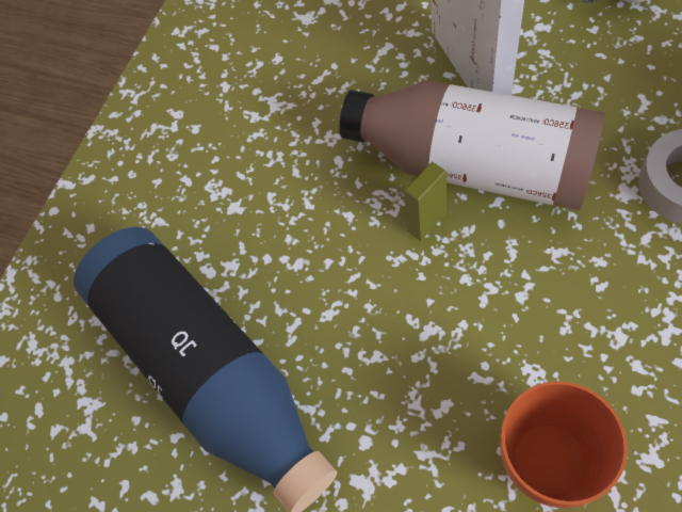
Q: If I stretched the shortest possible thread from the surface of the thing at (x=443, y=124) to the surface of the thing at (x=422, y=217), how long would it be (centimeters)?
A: 0.5 cm
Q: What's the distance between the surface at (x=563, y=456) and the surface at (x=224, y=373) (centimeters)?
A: 17.7 cm
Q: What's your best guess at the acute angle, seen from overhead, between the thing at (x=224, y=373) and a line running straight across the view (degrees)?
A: 48°
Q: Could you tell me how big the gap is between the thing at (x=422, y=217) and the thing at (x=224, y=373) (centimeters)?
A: 11.3 cm
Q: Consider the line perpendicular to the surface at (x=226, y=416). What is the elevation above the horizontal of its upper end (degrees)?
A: 64°
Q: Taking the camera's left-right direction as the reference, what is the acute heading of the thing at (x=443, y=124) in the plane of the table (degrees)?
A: 18°
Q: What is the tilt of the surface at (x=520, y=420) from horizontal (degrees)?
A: 75°
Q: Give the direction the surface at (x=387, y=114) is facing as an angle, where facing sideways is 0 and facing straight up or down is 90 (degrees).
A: 56°
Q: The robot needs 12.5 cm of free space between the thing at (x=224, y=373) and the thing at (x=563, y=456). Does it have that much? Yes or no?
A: No
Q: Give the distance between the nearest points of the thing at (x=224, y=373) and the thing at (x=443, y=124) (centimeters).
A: 12.2 cm
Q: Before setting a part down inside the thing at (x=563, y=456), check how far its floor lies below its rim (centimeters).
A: 4.8 cm
